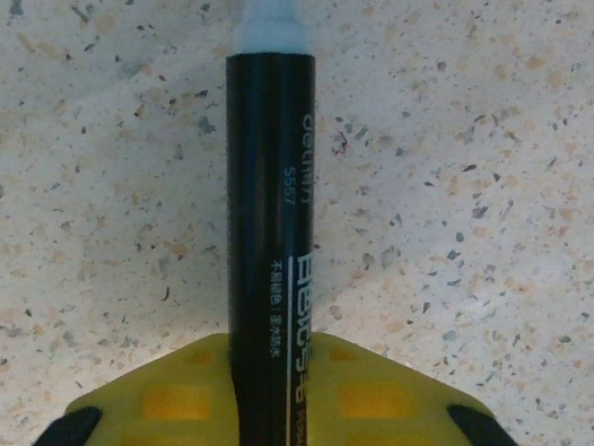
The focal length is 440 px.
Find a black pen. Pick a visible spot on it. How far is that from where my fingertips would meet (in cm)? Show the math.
Where the fingertips would meet: at (272, 358), depth ≈ 9.3 cm
Black pen: at (270, 64), depth ≈ 6.9 cm
Forward = object depth - fingertip depth = 6.9 - 9.3 = -2.4 cm
Right of the fingertips ≈ -0.1 cm
Down from the fingertips ≈ -5.5 cm
Distance = √(forward² + right² + down²) = √((-2.4)² + (-0.1)² + (-5.5)²) = 6.0 cm
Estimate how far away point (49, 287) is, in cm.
9.7
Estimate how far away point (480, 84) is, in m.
0.10
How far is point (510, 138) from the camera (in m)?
0.11
